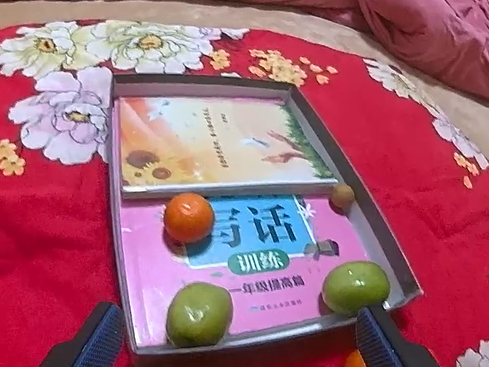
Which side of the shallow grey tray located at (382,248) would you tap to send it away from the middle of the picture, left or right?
left

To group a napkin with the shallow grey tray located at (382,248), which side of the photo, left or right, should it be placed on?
right

